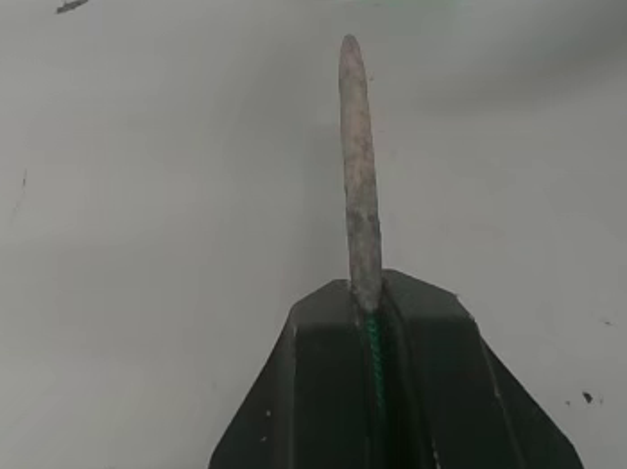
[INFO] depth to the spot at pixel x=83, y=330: 120mm
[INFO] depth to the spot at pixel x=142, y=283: 123mm
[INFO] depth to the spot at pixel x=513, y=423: 67mm
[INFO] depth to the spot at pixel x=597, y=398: 111mm
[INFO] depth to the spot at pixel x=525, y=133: 135mm
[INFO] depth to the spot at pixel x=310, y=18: 151mm
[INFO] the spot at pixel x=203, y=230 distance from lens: 127mm
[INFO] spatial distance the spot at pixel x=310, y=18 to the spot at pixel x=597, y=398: 94mm
